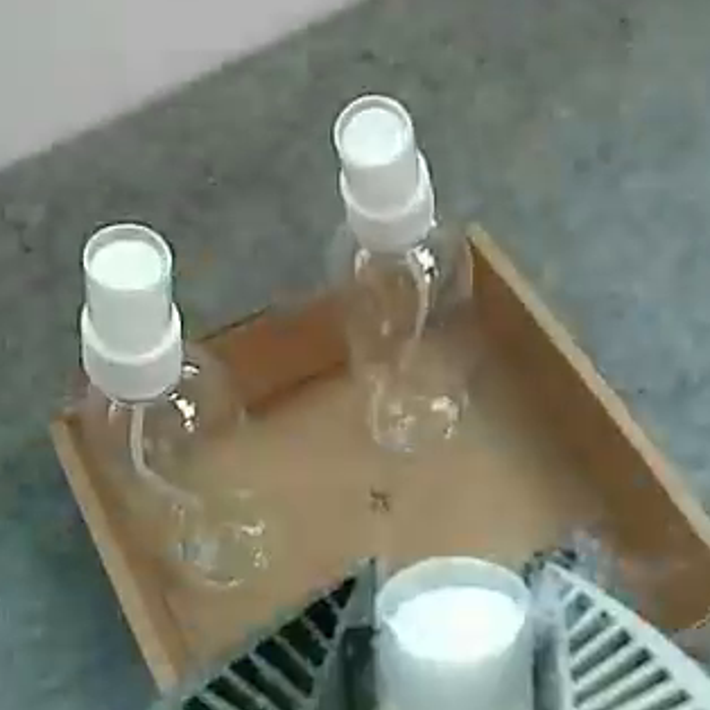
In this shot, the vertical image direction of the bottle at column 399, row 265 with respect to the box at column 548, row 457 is up.
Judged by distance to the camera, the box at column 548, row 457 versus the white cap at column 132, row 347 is farther.
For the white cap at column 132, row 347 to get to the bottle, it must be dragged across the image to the right.
